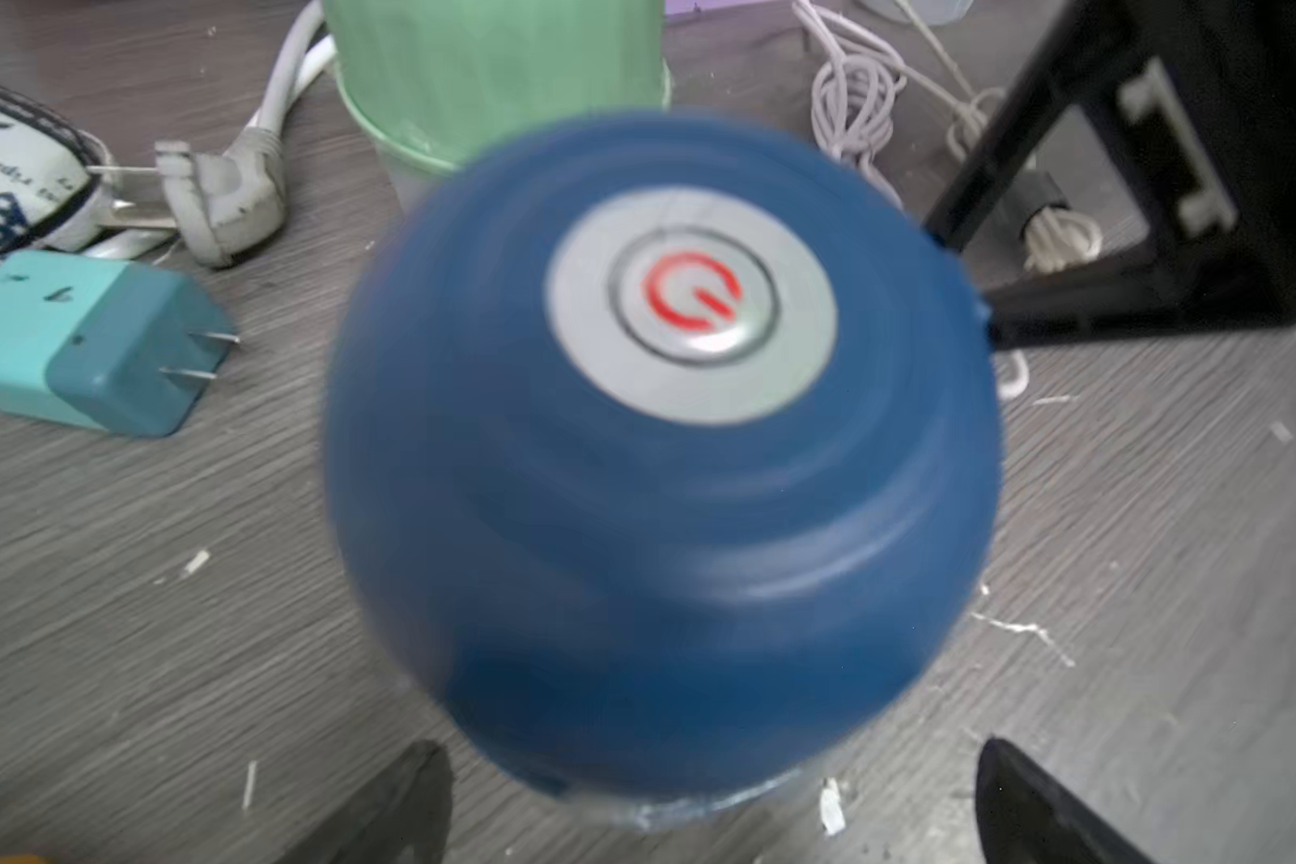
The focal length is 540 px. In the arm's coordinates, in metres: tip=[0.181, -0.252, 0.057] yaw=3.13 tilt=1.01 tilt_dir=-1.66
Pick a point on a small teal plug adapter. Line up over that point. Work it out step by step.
Small teal plug adapter: at (89, 342)
Where the gripper would land: (677, 785)
Gap right in the image ≈ -0.155 m
Gap up in the image ≈ 0.091 m
Image right, in the arm's axes = (cos(yaw), sin(yaw)) = (cos(3.13), sin(3.13)) = (-1.000, 0.012)
Image up, in the arm's axes = (-sin(yaw), cos(yaw)) = (-0.012, -1.000)
Move = gap right × image right + gap up × image up = -0.155 × (-1.000, 0.012) + 0.091 × (-0.012, -1.000) = (0.154, -0.093) m
Target = tip + move = (0.181, -0.252) + (0.154, -0.093) = (0.335, -0.345) m
Length of the move = √(0.154² + (-0.093)²) = 0.180 m
Lined up already (within 0.02 m)? 0.180 ≥ 0.02, so no
